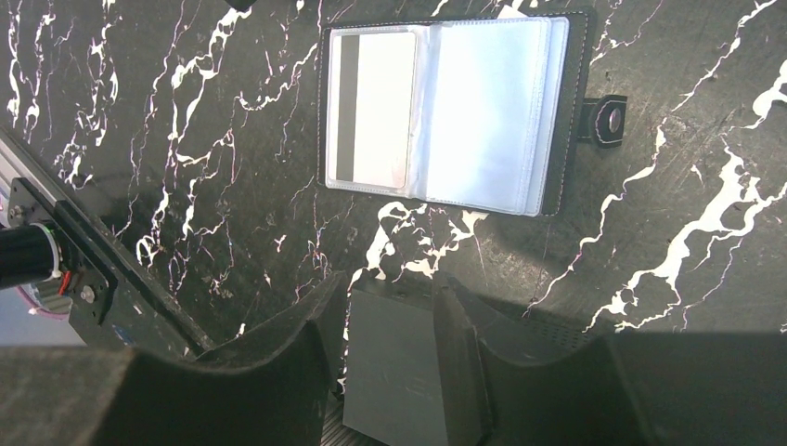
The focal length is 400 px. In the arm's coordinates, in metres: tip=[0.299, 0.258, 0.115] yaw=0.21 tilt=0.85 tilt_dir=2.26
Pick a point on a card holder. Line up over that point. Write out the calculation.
Card holder: at (452, 95)
Where the gripper would land: (466, 238)
Gap right in the image ≈ -0.005 m
Gap up in the image ≈ 0.080 m
Image right, in the arm's axes = (cos(yaw), sin(yaw)) = (cos(0.21), sin(0.21)) = (0.978, 0.208)
Image up, in the arm's axes = (-sin(yaw), cos(yaw)) = (-0.208, 0.978)
Move = gap right × image right + gap up × image up = -0.005 × (0.978, 0.208) + 0.080 × (-0.208, 0.978) = (-0.022, 0.077) m
Target = tip + move = (0.299, 0.258) + (-0.022, 0.077) = (0.277, 0.335) m
Length of the move = √((-0.022)² + 0.077²) = 0.080 m
Lined up to begin with (within 0.02 m)? 0.080 ≥ 0.02, so no
